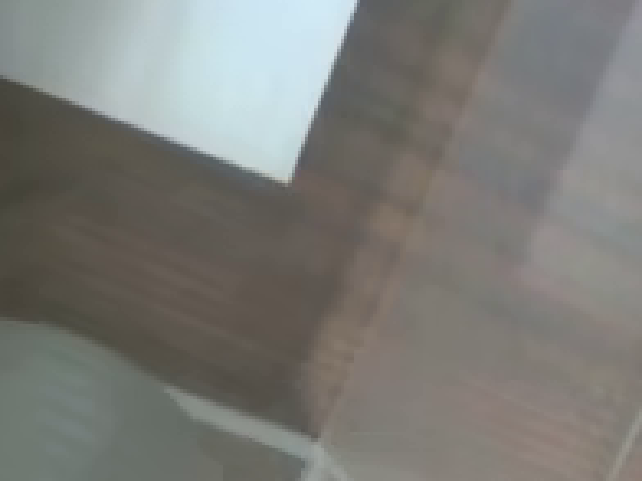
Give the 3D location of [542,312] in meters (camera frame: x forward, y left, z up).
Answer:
(0.195, -0.039, -0.013)

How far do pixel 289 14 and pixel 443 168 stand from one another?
0.038 meters

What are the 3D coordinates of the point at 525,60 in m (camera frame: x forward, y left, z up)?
(0.190, -0.035, 0.031)

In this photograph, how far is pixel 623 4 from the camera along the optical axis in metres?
0.191

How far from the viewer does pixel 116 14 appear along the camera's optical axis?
180 mm

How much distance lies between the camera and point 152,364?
0.614 ft

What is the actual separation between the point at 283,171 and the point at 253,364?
3.5 centimetres

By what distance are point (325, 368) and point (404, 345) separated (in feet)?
0.048

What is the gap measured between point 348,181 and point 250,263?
0.022m

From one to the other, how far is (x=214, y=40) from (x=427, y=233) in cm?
5.0

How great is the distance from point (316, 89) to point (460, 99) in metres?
0.025

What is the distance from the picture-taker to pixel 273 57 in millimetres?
184

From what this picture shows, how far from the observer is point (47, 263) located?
0.600 ft

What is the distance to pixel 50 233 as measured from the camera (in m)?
0.183

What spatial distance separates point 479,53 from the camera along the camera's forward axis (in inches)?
7.44

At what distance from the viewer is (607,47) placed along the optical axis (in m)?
0.192

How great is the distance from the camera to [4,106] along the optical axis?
18.0 centimetres

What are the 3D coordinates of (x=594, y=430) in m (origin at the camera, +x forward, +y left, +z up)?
(0.198, -0.050, -0.035)
